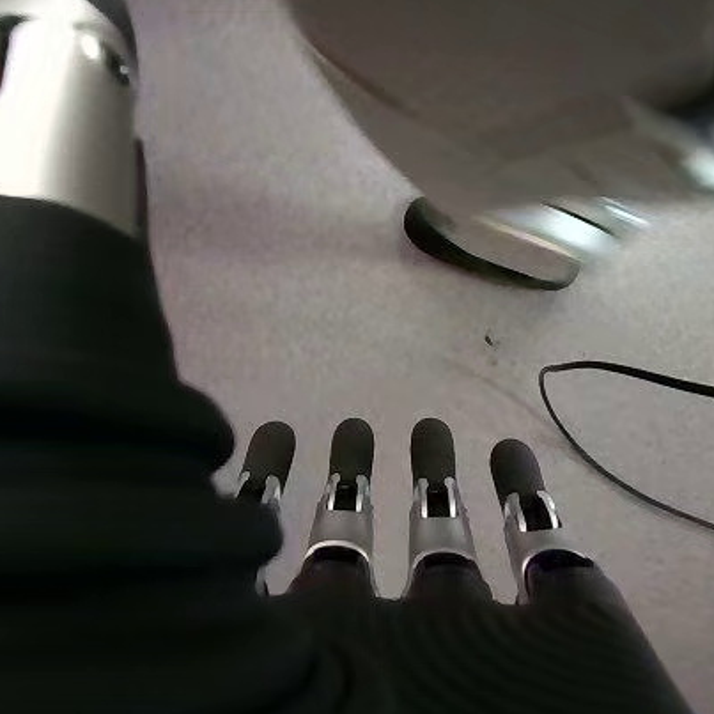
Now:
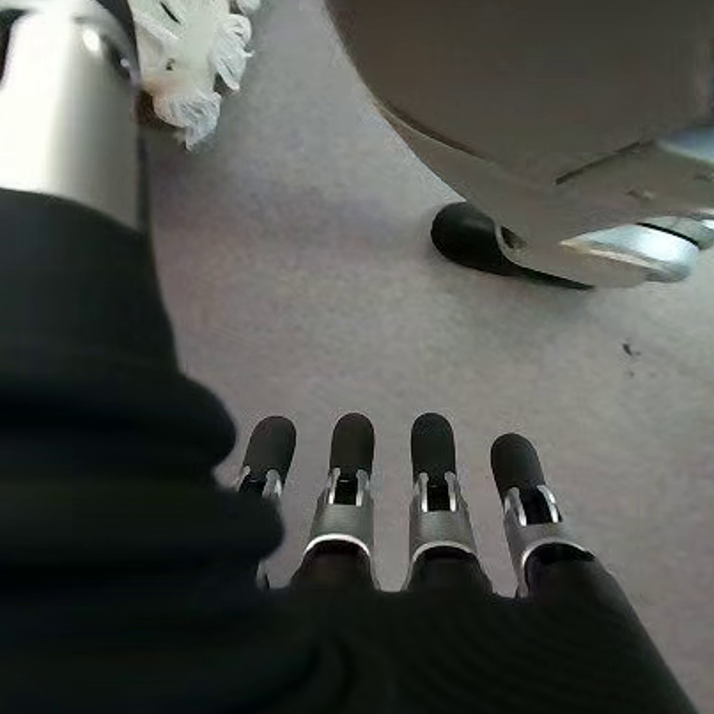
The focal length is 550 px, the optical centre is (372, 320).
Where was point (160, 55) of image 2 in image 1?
out of view
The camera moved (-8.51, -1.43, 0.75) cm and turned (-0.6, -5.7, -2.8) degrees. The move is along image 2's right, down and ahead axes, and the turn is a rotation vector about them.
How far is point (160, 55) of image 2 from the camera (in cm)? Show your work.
Match in image 1: out of view, so can't triangulate
Estimated depth ~ 52.1 cm
